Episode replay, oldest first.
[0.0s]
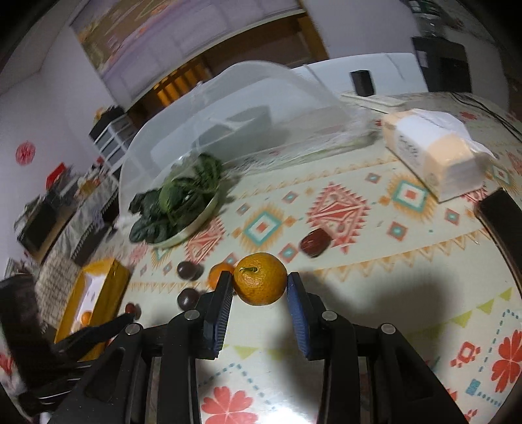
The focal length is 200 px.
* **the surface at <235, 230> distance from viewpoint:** 10.3 in
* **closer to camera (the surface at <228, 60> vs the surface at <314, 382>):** The surface at <314, 382>
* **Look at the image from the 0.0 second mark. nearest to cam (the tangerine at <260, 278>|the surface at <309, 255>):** The tangerine at <260, 278>
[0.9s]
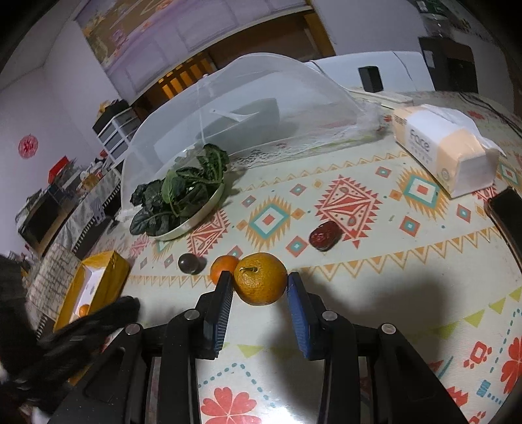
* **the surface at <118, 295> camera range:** 10.3 in
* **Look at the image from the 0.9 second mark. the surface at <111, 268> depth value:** 10.3 in
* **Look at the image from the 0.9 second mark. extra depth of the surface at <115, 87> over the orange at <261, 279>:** 35.9 in
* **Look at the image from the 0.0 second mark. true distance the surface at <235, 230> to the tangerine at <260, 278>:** 6.2 in
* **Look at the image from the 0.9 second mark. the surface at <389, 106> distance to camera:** 11.8 in
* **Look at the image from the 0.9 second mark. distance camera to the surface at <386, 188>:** 7.2 in
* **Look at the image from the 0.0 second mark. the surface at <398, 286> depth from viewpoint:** 4.9 in
